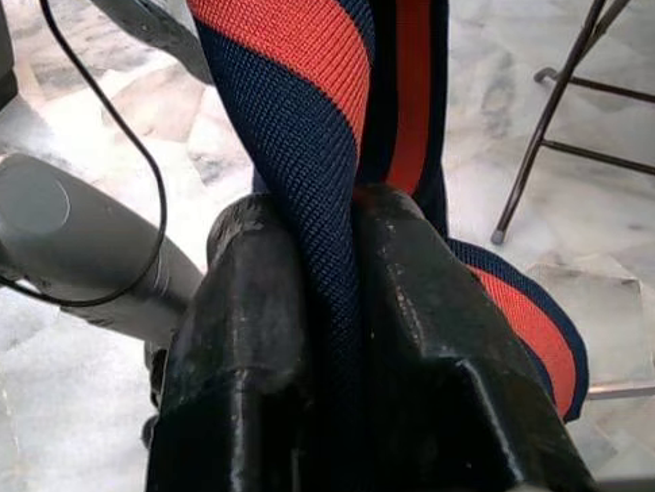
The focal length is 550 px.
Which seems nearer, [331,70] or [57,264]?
[331,70]

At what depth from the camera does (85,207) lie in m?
0.368

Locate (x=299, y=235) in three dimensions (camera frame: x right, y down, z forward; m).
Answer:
(-0.004, -0.001, 0.069)

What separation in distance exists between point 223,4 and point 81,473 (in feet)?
3.175

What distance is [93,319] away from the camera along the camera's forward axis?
0.429 meters

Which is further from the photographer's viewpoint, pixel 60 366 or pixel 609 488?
pixel 60 366

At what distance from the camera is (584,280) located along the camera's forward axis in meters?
1.127

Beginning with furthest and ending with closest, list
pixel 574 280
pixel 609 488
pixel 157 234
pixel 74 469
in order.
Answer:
pixel 574 280, pixel 74 469, pixel 157 234, pixel 609 488

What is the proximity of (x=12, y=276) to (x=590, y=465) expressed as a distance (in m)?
0.932

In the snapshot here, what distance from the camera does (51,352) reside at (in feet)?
3.183

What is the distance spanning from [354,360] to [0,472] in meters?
1.012

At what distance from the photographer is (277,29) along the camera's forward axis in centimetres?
6.9

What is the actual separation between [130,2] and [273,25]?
0.266 metres

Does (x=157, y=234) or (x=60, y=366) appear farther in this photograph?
(x=60, y=366)

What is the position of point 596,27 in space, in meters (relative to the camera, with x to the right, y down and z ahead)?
(0.529, -0.431, 1.098)

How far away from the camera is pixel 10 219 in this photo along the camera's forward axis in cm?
32.5

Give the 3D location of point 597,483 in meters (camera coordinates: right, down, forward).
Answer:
(0.029, 0.026, 0.061)

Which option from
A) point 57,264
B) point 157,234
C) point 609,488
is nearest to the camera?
point 609,488

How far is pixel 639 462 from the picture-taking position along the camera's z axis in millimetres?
939

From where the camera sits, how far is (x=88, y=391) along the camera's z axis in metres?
0.936

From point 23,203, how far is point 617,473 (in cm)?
97.7

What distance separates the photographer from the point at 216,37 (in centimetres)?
7.0

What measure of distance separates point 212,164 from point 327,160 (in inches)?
47.85
